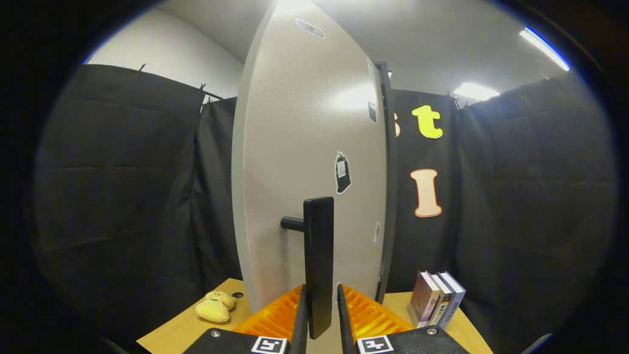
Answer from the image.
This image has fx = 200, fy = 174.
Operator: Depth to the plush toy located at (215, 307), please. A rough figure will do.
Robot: 52 centimeters.
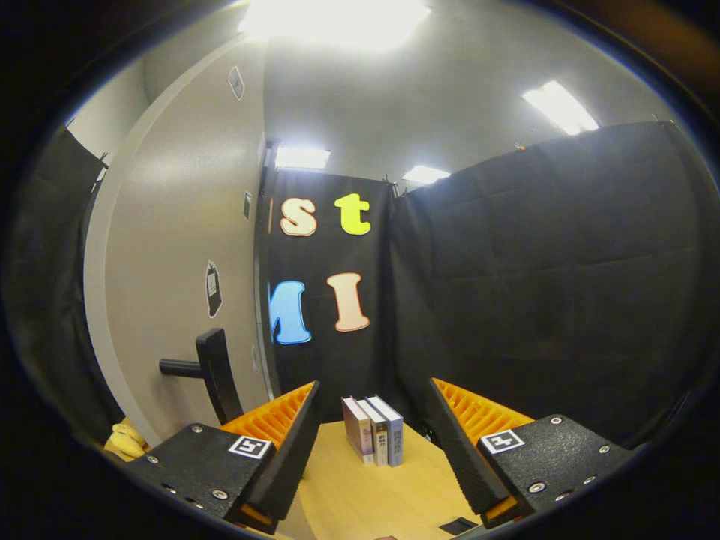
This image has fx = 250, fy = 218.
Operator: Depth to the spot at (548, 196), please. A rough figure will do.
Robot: 66 centimeters.
